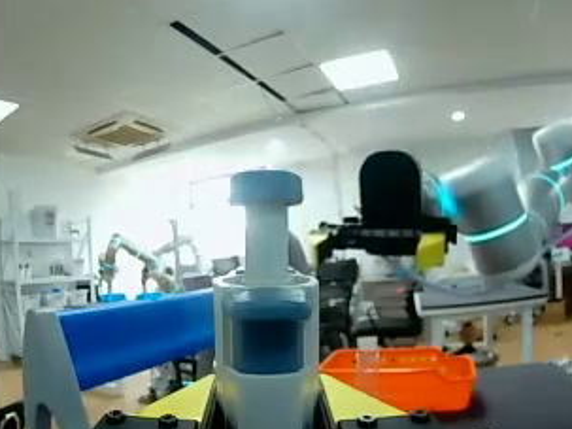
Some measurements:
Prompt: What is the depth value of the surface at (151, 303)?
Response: About 38 cm.

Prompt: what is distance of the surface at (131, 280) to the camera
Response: About 487 cm.

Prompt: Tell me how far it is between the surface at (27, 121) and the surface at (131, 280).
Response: About 242 cm.

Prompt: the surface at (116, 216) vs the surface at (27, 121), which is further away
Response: The surface at (116, 216).

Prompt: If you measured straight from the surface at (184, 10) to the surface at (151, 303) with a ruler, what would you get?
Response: About 241 cm.

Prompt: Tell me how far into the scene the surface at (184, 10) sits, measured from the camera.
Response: About 228 cm.

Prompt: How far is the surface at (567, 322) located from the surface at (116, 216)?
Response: About 619 cm.

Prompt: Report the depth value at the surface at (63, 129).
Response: About 384 cm.

